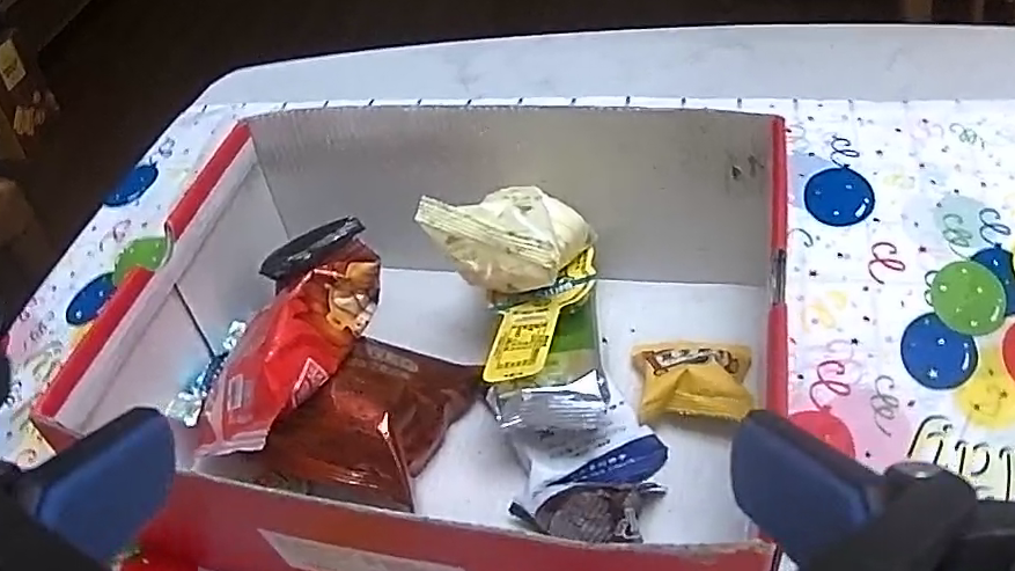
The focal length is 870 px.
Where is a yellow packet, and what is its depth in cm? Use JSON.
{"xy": [684, 376], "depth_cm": 36.9}
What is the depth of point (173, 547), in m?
0.358
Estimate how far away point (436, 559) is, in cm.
27.1
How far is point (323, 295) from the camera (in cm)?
38.1
